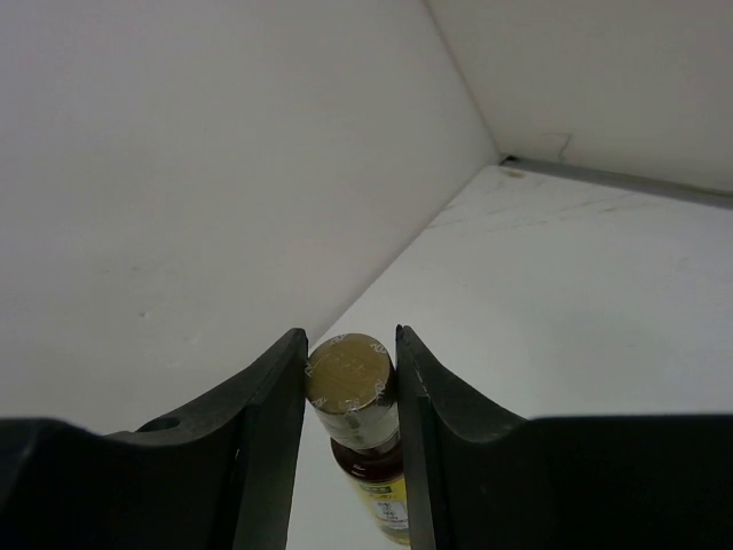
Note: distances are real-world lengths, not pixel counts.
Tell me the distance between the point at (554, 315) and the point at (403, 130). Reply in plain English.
~28.3 centimetres
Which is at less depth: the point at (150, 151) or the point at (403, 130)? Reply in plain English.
The point at (150, 151) is nearer.
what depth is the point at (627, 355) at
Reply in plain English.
Approximately 35.9 centimetres.
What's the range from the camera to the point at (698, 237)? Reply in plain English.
Depth: 39.0 centimetres.
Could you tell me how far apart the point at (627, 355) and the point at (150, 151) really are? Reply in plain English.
45.7 centimetres or so.
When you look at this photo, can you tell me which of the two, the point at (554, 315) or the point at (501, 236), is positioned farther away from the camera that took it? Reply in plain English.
The point at (501, 236) is deeper.
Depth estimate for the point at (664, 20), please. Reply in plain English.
Close to 34.1 centimetres.
